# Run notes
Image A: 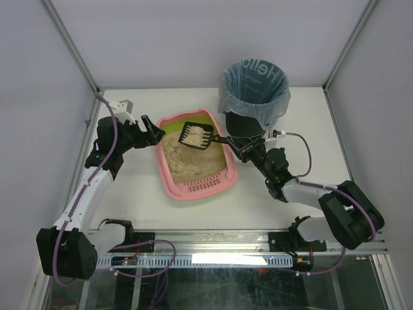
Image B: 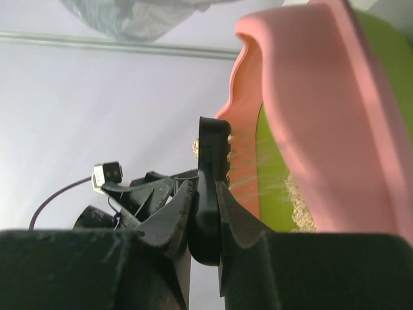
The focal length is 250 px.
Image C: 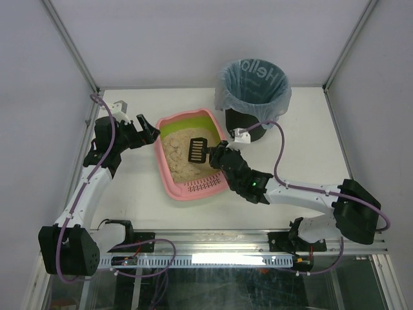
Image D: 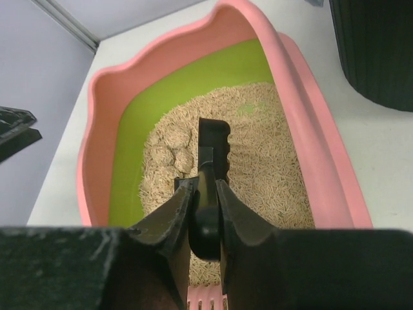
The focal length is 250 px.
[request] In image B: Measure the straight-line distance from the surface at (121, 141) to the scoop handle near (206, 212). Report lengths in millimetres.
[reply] approx 755 mm
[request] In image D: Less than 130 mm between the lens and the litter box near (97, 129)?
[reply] No.
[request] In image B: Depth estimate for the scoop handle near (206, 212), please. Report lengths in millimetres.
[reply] I'd estimate 102 mm.
